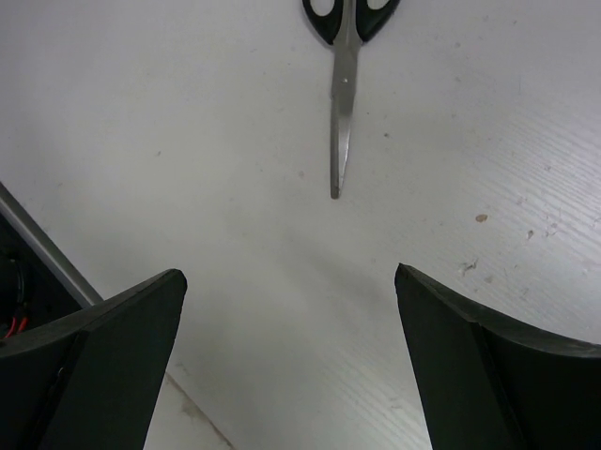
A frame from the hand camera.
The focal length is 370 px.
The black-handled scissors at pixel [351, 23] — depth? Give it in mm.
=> 224mm
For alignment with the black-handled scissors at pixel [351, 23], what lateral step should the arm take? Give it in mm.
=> right 36mm
